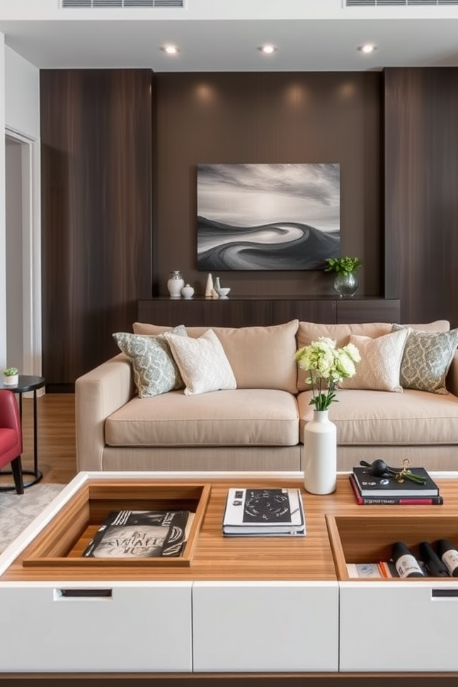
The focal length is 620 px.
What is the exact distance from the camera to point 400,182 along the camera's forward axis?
5237mm

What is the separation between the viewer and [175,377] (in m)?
3.43

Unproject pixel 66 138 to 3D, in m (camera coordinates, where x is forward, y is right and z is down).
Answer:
(5.45, -1.43, -1.81)

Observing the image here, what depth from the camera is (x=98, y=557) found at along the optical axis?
1656 mm

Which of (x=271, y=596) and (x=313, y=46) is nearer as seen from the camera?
(x=271, y=596)

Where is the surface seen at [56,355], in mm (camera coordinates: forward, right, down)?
(5692, -1535, 91)

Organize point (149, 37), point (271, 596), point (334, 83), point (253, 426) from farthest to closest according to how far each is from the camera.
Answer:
point (334, 83) → point (149, 37) → point (253, 426) → point (271, 596)

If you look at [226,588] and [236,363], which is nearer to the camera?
[226,588]

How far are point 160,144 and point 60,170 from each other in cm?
91

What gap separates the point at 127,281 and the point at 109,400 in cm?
254

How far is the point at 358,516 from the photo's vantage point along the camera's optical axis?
1817 mm

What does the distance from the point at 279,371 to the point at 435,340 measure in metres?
0.89

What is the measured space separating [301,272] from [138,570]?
4.21m

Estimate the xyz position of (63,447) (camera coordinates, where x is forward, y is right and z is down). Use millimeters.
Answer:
(4172, -1066, 666)

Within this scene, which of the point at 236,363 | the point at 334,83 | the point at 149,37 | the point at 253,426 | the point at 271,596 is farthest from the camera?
the point at 334,83

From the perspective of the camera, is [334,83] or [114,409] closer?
[114,409]

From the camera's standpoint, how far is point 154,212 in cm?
556

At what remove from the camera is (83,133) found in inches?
214

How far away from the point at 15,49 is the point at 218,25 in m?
1.72

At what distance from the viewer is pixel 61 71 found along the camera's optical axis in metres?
5.39

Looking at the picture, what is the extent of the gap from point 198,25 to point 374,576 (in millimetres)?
3847

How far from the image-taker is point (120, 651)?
1.44m

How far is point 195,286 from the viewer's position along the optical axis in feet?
18.4
